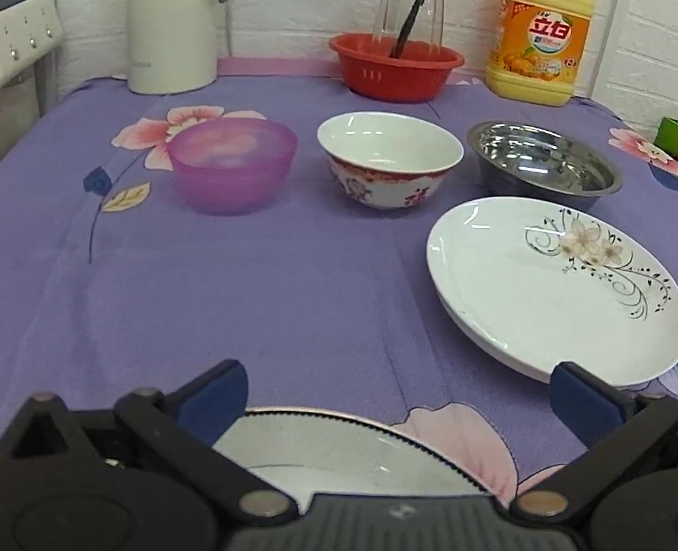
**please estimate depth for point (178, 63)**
53.7 centimeters.

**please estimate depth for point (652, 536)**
4.5 centimeters.

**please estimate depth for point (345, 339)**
25.5 centimeters.

